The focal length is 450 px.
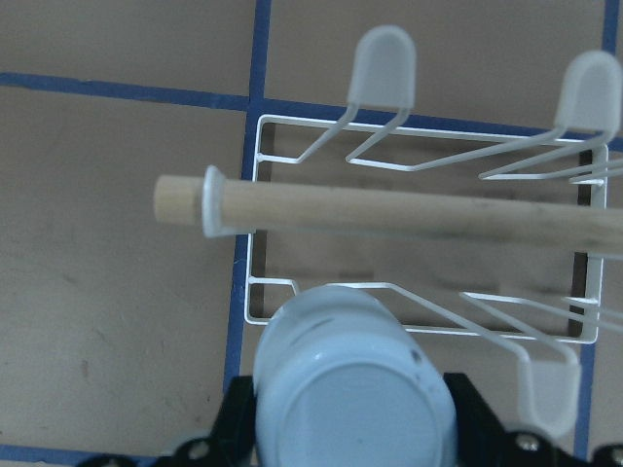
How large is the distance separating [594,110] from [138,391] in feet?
0.93

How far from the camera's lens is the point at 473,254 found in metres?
0.29

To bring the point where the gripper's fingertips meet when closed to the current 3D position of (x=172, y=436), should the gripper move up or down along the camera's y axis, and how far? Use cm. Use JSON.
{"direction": "down", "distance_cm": 7.2}

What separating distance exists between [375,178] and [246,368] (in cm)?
14.7

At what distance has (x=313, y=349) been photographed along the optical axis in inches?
5.39

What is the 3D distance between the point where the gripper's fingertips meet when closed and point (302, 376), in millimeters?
34

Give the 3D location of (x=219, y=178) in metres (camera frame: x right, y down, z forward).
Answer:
(-0.025, -0.015, 0.121)

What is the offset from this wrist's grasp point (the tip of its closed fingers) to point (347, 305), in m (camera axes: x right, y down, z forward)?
(0.001, -0.031, 0.009)

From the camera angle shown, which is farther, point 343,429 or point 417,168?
point 417,168

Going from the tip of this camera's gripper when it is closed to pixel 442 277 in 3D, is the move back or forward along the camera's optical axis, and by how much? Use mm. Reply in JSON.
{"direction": "forward", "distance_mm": 134}

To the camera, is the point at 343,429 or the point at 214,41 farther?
the point at 214,41

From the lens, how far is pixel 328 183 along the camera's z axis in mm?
291

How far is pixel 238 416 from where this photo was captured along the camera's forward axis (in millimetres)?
126

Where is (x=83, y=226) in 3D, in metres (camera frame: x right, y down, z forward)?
(-0.146, -0.005, 0.287)

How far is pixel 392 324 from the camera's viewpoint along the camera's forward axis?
159 mm

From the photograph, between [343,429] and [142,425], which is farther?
[142,425]

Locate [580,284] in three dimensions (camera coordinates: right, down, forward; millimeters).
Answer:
(176, 34, 297)

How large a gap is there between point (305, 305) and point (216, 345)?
13.4 cm

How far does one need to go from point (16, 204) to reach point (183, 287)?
118 millimetres

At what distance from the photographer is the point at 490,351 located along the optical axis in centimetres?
29.6

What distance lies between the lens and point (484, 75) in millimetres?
294

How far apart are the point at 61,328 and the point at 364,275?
196mm

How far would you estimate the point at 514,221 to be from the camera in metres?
0.12

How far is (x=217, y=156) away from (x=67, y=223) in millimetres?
104

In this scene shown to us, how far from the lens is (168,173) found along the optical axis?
0.29 m
